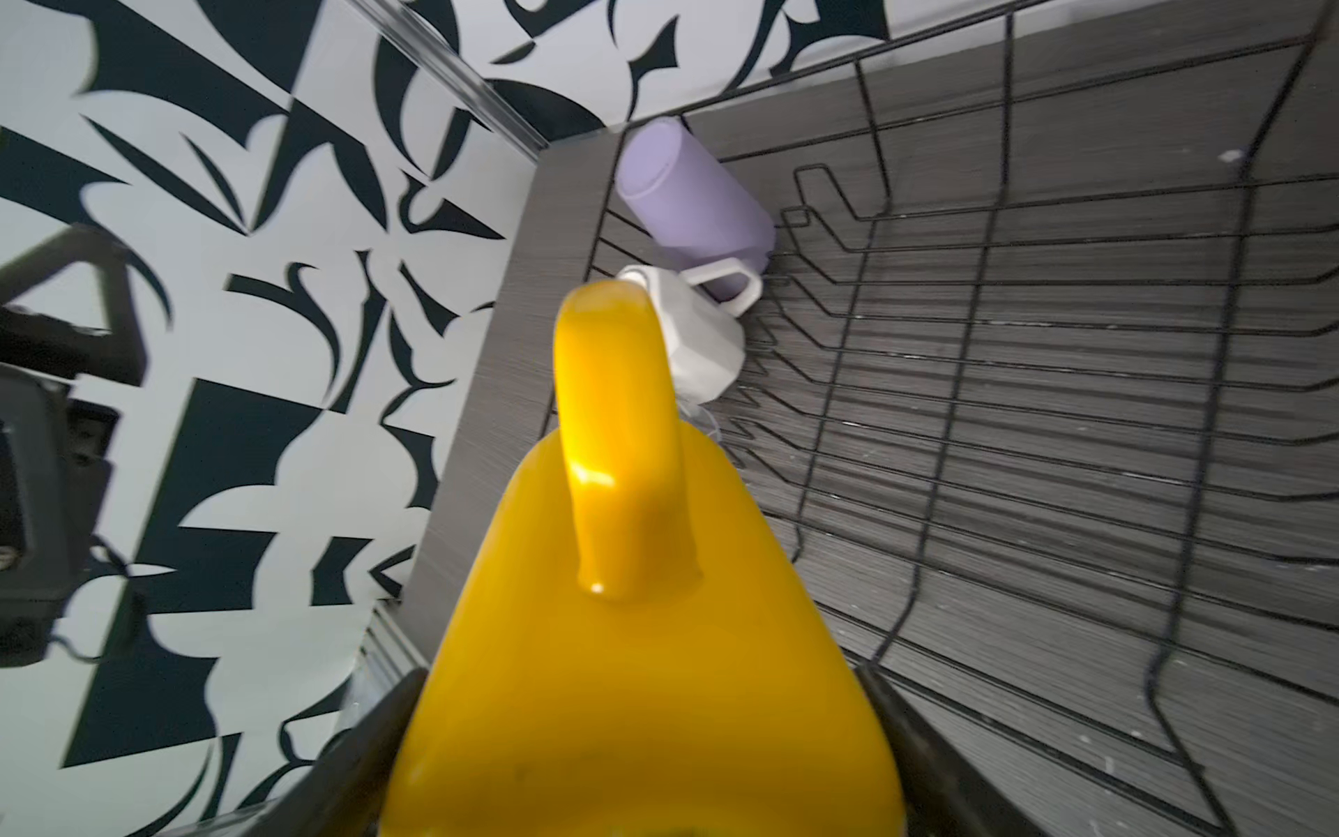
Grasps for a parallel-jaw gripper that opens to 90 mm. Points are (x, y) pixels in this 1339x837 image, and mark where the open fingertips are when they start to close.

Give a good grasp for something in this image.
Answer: [[800, 384], [852, 443]]

